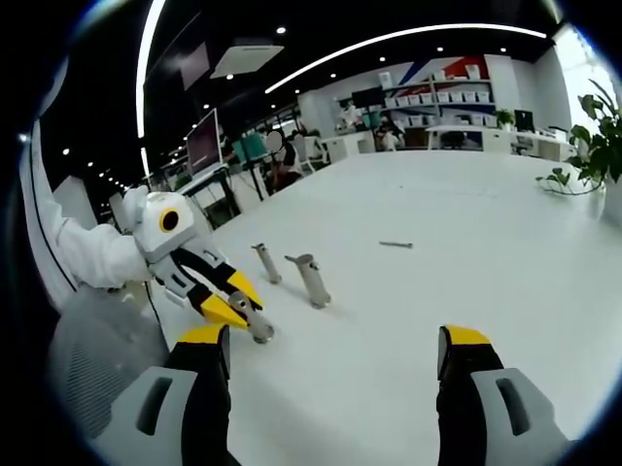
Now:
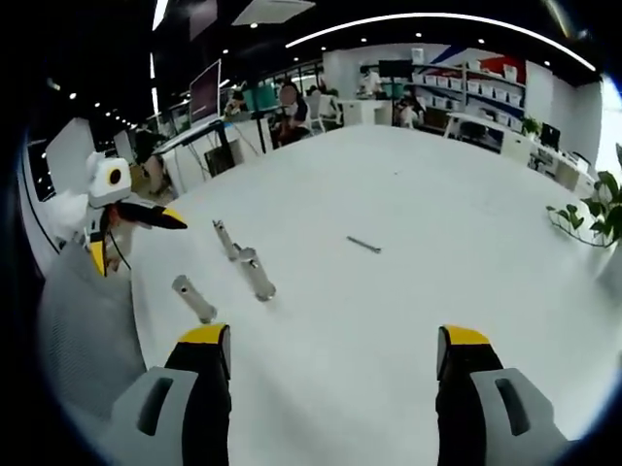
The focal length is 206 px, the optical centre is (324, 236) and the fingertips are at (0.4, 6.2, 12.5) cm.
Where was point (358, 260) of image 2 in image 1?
[395, 258]
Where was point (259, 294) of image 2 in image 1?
[315, 302]
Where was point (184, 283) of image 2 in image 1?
[242, 297]
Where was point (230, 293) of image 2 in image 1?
[283, 308]
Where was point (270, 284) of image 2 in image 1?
[325, 292]
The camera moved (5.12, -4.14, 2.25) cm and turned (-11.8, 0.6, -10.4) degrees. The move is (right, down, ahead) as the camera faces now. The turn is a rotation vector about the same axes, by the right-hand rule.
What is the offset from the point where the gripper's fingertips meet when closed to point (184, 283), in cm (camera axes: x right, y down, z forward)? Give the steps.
In image 1: (242, 297)
Lens distortion: too large to triangulate
Estimated depth ≈ 16.3 cm
Right of the camera ≈ -13.7 cm
Down from the camera ≈ 4.6 cm
Offset = (right, down, depth) - fingertips = (-13.7, 4.6, 16.3) - (0.4, 6.2, 12.5) = (-14.1, -1.6, 3.8) cm
Would closing now pinch that exact spot? no
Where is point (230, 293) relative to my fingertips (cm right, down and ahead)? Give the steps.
In image 1: (283, 308)
Lens distortion: too large to triangulate
Estimated depth ≈ 23.0 cm
Right of the camera ≈ -11.6 cm
Down from the camera ≈ 7.1 cm
Offset = (right, down, depth) - fingertips = (-11.6, 7.1, 23.0) - (0.4, 6.2, 12.5) = (-12.0, 0.9, 10.5) cm
Would closing now pinch that exact spot? no
